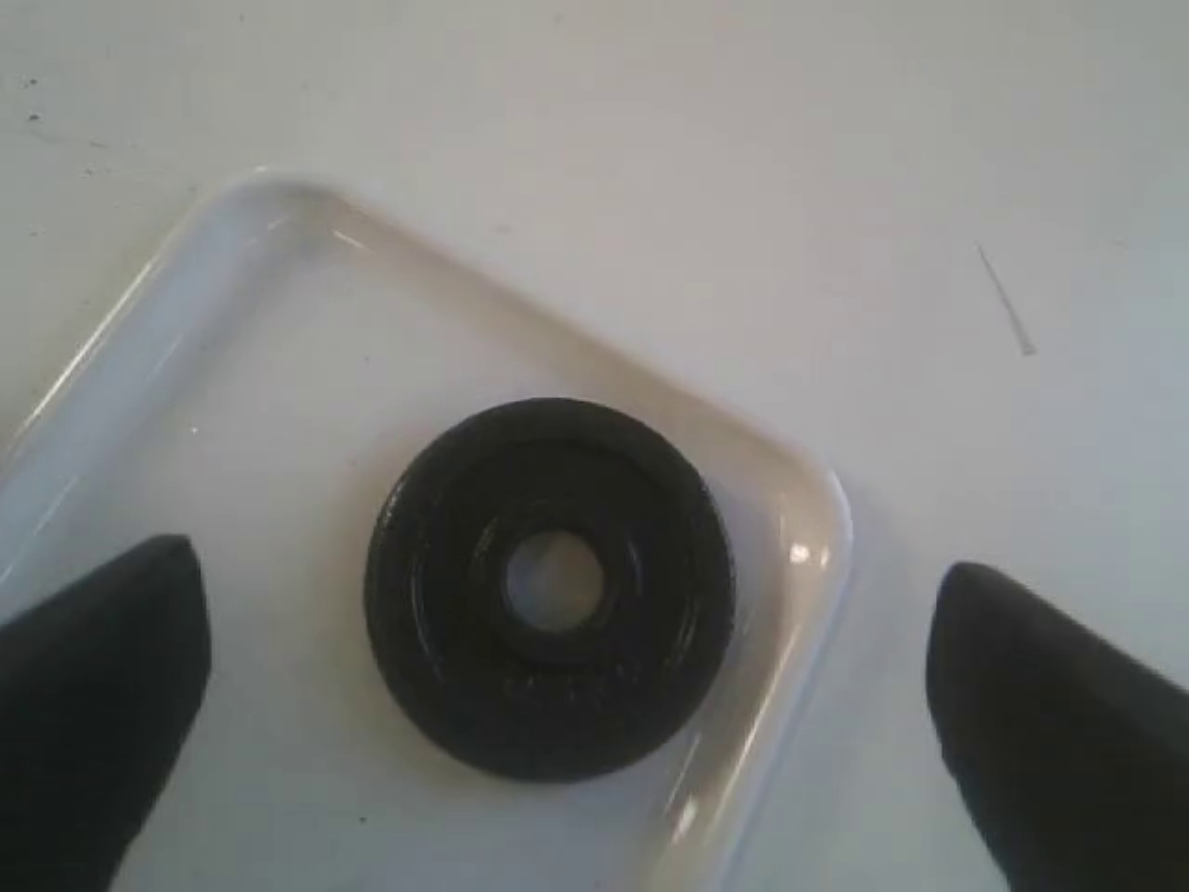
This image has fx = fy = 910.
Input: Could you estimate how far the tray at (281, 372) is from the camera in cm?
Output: 24.9
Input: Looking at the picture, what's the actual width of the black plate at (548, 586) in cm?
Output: 9.0
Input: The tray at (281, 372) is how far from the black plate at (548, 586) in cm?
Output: 9.3
